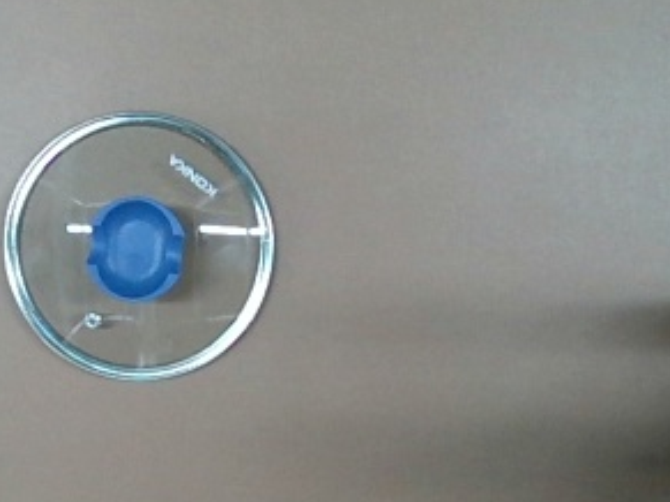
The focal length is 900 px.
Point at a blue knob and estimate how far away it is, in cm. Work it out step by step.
Pixel: (134, 261)
Edges: (135, 196), (135, 300)
Size in pixels = 300 − 196 = 104 px
Real size ≈ 6.0 cm
Depth = focal length × real size ÷ size in pixels = 900 × 6.0 ÷ 104 = 51.9 cm
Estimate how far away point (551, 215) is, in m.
0.582
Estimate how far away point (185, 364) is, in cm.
58.5
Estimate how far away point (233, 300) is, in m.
0.581
